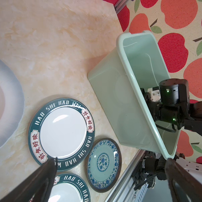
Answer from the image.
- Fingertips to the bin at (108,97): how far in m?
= 0.298
